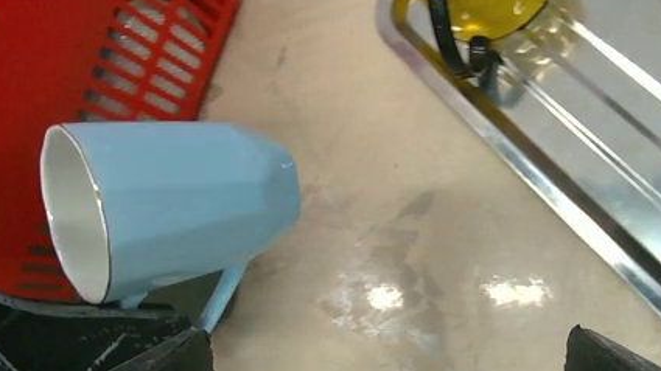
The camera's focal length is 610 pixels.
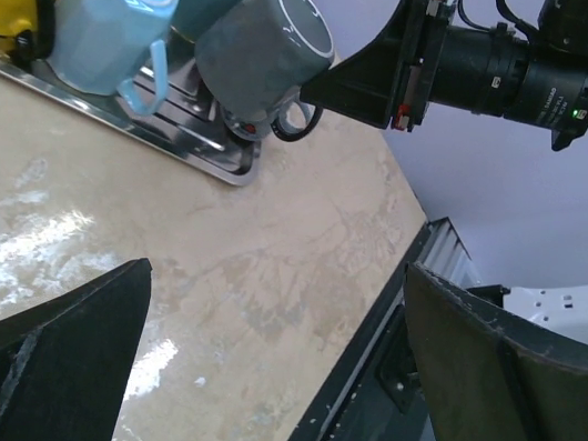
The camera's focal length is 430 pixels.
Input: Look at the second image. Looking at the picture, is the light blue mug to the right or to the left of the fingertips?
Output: Left
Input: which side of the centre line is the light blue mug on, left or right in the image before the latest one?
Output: Left
